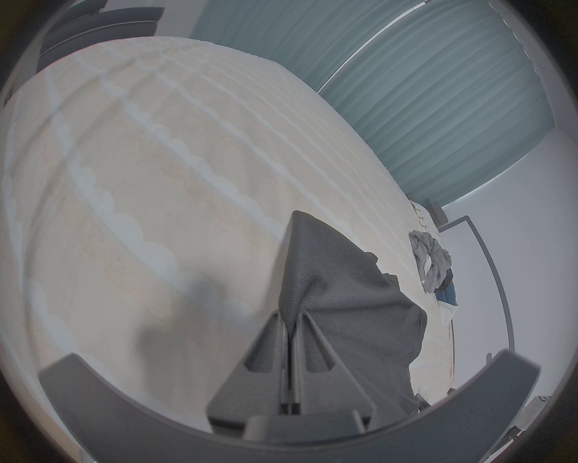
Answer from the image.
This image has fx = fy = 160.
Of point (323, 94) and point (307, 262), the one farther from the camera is point (323, 94).
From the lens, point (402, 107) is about 86.1 centimeters away.
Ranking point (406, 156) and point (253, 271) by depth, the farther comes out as point (406, 156).
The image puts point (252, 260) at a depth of 11.1 centimeters.
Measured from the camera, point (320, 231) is 14.4 centimeters away.
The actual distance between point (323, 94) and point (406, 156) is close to 92.6 centimeters.
